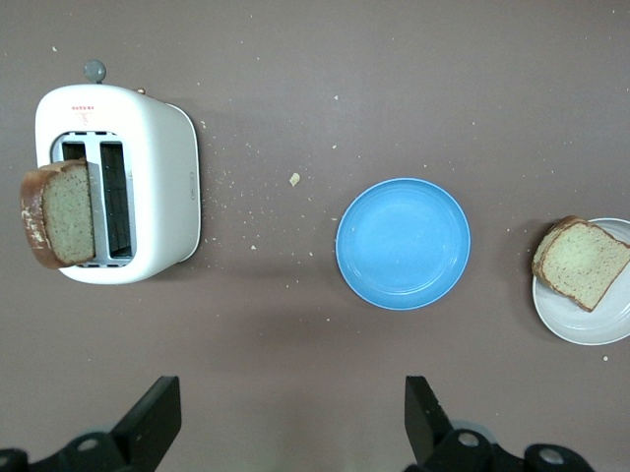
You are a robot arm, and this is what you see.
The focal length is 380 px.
Q: If you faced the camera, which of your ears, right or left, would be farther from the toaster?
A: left
Q: If I nudge the toaster horizontally to increase its separation from the gripper, does it move right or left?
A: left
